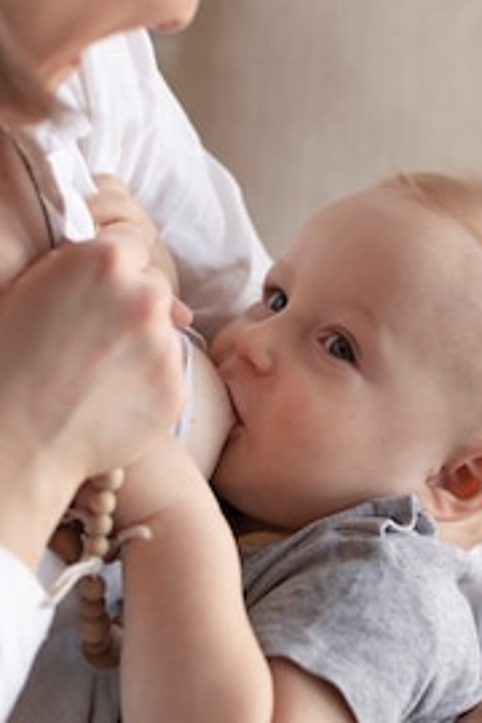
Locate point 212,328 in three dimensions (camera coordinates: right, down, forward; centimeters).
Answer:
(-2, -2, 135)

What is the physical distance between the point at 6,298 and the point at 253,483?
0.27m

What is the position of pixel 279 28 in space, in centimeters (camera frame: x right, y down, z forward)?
(4, -32, 188)

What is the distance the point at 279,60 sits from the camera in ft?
6.15

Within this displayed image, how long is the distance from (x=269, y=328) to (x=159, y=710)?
1.05 feet

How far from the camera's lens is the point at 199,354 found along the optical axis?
1.22 meters

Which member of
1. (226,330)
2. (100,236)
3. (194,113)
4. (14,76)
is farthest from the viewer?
(194,113)

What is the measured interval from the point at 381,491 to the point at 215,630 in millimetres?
270

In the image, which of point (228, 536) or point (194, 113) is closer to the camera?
point (228, 536)

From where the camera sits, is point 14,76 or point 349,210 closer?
point 14,76

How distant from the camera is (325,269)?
1.27m

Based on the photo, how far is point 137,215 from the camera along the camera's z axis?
122 centimetres

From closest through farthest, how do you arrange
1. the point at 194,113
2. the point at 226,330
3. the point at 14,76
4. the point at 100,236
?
1. the point at 14,76
2. the point at 100,236
3. the point at 226,330
4. the point at 194,113

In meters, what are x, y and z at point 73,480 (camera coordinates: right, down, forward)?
(-0.08, 0.06, 0.96)

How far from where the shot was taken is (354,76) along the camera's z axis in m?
1.87

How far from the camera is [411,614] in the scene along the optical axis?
109 cm

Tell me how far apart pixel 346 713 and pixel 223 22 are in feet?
3.25

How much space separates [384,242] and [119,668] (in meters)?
0.34

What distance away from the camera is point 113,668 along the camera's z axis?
1.11m

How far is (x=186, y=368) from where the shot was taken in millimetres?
1152

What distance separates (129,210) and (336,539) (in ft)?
0.80

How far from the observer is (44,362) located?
3.17 feet

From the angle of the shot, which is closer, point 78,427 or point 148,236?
point 78,427
